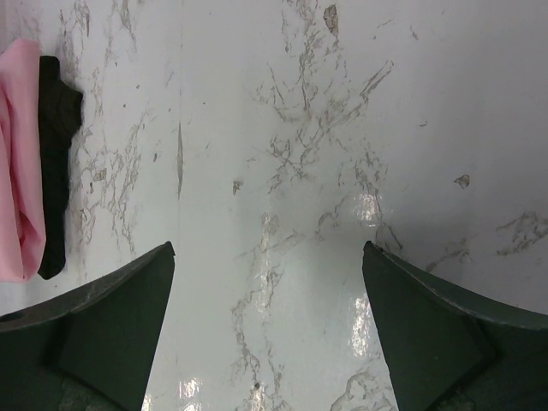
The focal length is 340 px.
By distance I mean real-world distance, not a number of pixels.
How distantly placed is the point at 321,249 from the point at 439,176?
0.211 ft

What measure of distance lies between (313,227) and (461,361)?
4.01 inches

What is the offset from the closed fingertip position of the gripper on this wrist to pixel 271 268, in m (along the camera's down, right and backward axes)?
(0.014, 0.002, -0.039)

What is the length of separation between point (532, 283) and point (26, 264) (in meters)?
0.377

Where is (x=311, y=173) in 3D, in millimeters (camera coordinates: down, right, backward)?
(-17, 20, -169)

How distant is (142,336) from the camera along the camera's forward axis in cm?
11.3

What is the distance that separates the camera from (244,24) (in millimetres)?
190

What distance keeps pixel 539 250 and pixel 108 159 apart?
0.298 m

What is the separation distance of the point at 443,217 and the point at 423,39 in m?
0.073

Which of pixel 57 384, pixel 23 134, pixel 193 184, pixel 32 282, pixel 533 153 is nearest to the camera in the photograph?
pixel 57 384

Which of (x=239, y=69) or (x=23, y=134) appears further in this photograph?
(x=23, y=134)

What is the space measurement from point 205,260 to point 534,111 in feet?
0.607

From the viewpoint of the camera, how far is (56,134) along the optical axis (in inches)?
12.61

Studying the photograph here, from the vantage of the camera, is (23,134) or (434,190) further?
(23,134)

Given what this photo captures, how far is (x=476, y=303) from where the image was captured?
0.270 ft

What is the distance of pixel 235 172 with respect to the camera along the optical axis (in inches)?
7.89

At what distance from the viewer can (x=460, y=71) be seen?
0.127 m

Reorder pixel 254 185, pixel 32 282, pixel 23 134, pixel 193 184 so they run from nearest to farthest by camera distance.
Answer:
pixel 254 185
pixel 193 184
pixel 23 134
pixel 32 282

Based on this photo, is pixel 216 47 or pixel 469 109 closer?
pixel 469 109

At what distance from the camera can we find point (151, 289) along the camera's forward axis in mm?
121

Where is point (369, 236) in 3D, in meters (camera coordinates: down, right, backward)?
(0.014, 0.044, -0.153)

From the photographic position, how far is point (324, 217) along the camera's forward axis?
0.545 feet

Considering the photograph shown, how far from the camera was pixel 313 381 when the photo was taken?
175 mm

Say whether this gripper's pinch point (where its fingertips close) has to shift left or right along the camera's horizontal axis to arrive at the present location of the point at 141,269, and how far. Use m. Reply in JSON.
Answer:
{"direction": "left", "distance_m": 0.042}

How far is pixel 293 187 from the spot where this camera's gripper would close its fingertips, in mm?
43

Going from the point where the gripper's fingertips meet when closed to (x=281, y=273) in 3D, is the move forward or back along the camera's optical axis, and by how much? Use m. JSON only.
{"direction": "forward", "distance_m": 0.035}

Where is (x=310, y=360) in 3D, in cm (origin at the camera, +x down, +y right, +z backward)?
(8.1, 2.0, -17.6)
